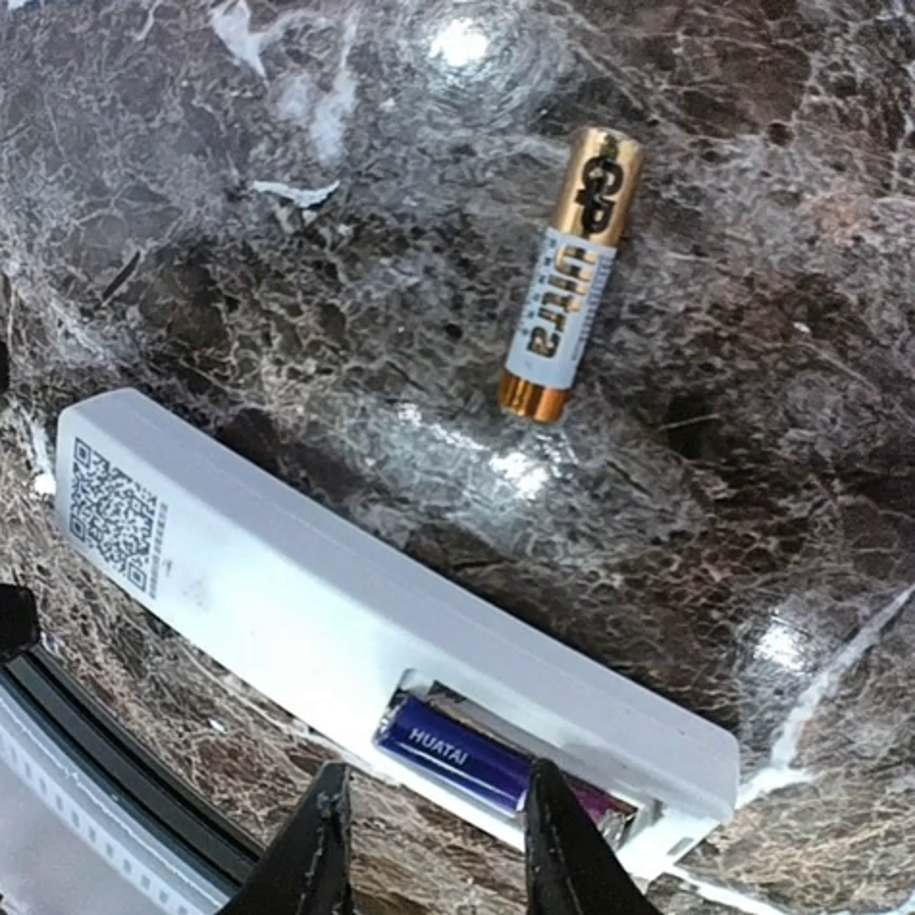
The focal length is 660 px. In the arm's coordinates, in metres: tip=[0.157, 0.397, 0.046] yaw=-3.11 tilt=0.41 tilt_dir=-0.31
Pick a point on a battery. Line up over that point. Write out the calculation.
Battery: at (582, 235)
Spot straight below the gripper: (459, 752)
Gap right in the picture: about 0.013 m
Gap up in the picture: about 0.081 m
Picture right, in the arm's axes = (cos(yaw), sin(yaw)) = (cos(-3.11), sin(-3.11)) = (-1.000, -0.032)
Picture up, in the arm's axes = (-sin(yaw), cos(yaw)) = (0.032, -1.000)
Move = gap right * picture right + gap up * picture up = 0.013 * (-1.000, -0.032) + 0.081 * (0.032, -1.000) = (-0.010, -0.081) m
Goal = tip + move = (0.157, 0.397) + (-0.010, -0.081) = (0.147, 0.316) m
Distance to move = sqrt((-0.010)^2 + (-0.081)^2) = 0.082 m
Lined up to begin with (within 0.02 m)? 0.082 >= 0.02, so no
